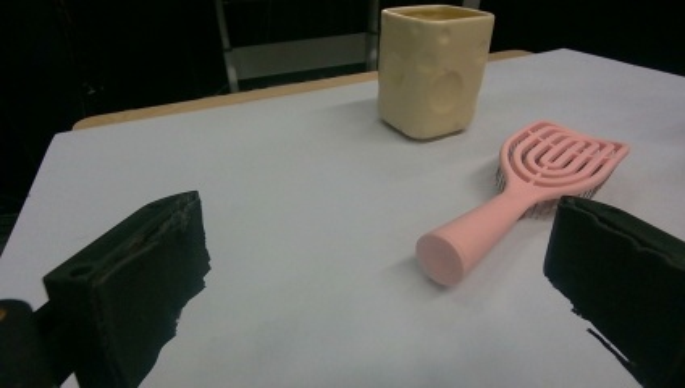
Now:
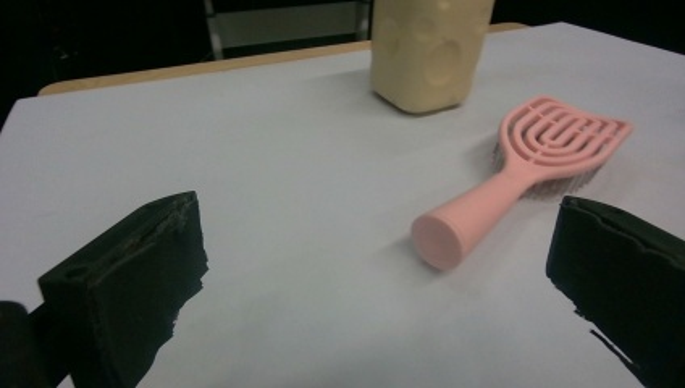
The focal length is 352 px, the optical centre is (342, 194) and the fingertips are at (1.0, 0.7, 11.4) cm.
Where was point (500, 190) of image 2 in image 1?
[502, 210]
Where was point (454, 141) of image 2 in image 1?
[459, 165]
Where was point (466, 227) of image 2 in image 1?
[467, 245]
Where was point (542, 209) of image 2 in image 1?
[543, 228]
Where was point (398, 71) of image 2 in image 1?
[404, 101]
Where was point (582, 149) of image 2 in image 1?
[580, 170]
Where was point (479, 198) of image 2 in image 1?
[480, 217]
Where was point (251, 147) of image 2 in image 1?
[266, 174]
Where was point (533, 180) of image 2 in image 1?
[534, 200]
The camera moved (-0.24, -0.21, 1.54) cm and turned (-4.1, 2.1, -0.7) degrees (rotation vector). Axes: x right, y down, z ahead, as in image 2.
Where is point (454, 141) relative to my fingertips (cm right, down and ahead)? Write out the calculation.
In image 1: (459, 165)
Lens distortion: small
Corrected for the turn = (459, 165) rotated by (4.1, -2.1, 0.7) degrees = (446, 141)
Shift in x = 446 - 454 = -8 px, too small to triangulate
Estimated depth ≈ 30.0 cm
Right of the camera = (x - centre x) * depth / focal length = (454 - 342) * 30.0 / 352 = 9.5 cm
Down from the camera = (y - centre y) * depth / focal length = (141 - 194) * 30.0 / 352 = -4.5 cm
Offset = (right, down, depth) - fingertips = (9.5, -4.5, 30.0) - (1.0, 0.7, 11.4) = (8.5, -5.2, 18.6) cm
Between the fingers? no
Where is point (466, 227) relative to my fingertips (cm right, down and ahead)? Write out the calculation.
In image 1: (467, 245)
Lens distortion: small, but the point shifts too little to triangulate reliably
Estimated depth ≈ 17.1 cm
Right of the camera = (x - centre x) * depth / focal length = (466 - 342) * 17.1 / 352 = 6.0 cm
Down from the camera = (y - centre y) * depth / focal length = (227 - 194) * 17.1 / 352 = 1.6 cm
Offset = (right, down, depth) - fingertips = (6.0, 1.6, 17.1) - (1.0, 0.7, 11.4) = (5.0, 0.9, 5.7) cm
Between the fingers? no
